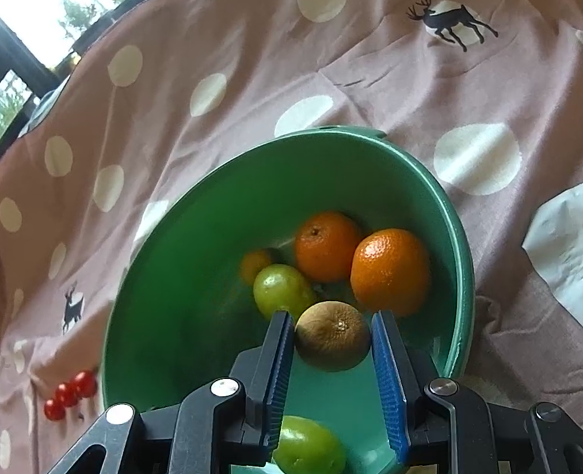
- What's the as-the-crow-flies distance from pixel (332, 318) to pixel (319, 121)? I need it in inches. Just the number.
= 9.3
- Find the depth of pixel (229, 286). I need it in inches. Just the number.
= 9.9
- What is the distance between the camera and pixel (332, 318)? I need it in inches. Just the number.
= 4.7
